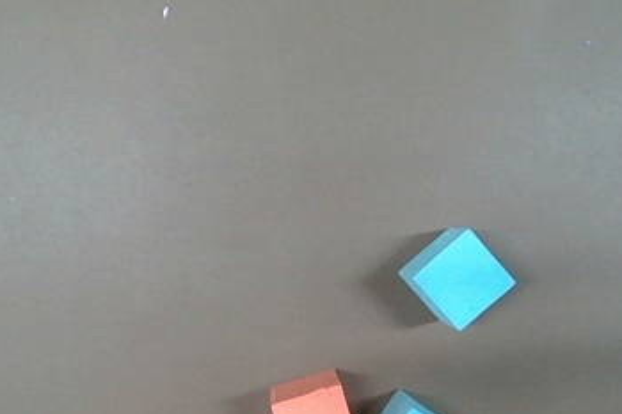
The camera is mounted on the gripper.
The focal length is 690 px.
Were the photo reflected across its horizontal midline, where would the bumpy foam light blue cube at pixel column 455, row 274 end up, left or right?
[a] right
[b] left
[a] right
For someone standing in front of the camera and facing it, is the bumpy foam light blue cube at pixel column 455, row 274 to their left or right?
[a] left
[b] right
[a] left
